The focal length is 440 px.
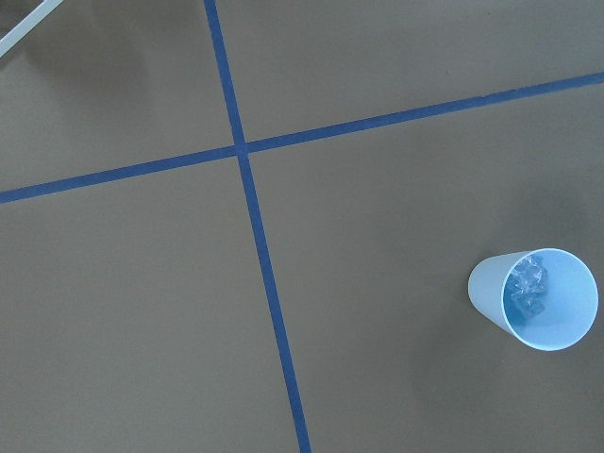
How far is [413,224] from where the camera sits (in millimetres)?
409

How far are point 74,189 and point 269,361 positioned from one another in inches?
9.24

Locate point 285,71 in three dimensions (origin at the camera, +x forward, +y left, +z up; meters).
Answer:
(0.406, 0.016, 0.146)

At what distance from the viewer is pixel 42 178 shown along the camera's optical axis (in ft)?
1.287

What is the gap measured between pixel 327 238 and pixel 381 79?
0.515ft

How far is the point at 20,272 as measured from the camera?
0.389 metres

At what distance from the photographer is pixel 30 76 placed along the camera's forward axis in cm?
39.3

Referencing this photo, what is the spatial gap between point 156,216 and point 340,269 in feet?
0.571

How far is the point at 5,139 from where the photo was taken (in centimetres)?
39.1

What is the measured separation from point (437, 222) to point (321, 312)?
137 millimetres

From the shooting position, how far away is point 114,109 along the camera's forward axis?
0.397m

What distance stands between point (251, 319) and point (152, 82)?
23.4 cm

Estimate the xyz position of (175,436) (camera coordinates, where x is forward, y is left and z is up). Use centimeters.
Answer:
(39.3, 11.4, -18.6)

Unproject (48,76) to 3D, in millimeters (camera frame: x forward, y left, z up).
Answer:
(394, 229, 137)

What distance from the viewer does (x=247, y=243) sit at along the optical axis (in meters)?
0.401

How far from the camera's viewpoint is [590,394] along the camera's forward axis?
1.361 ft

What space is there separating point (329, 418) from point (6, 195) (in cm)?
35.4

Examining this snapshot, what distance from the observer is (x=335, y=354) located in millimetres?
403
